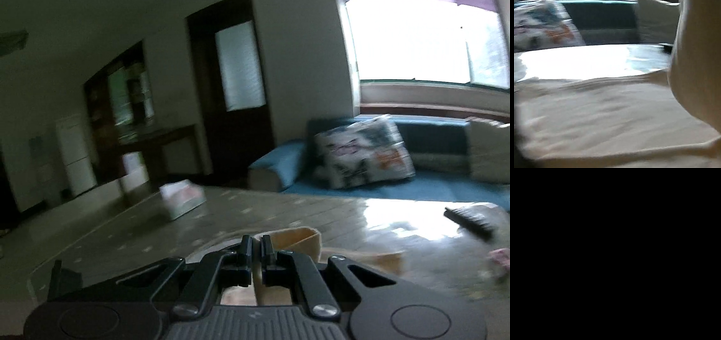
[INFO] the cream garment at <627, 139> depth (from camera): 10.7 inches
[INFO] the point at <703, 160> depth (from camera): 9.3 inches
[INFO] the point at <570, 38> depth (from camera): 63.2 inches
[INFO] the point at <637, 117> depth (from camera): 12.6 inches
